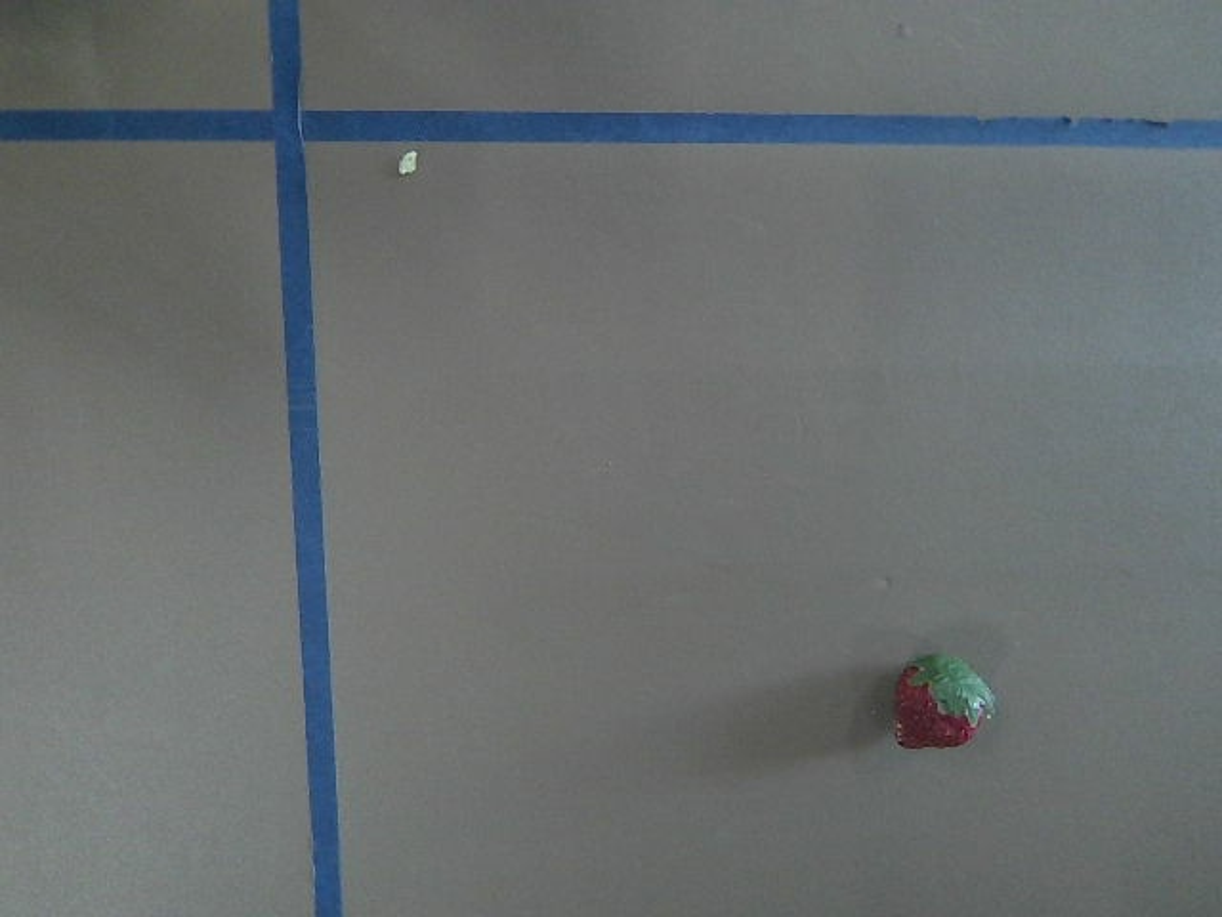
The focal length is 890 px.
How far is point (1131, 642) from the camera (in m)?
0.33
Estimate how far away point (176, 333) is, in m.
0.30
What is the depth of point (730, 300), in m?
0.31
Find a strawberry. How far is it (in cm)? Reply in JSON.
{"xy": [944, 698], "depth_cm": 30.4}
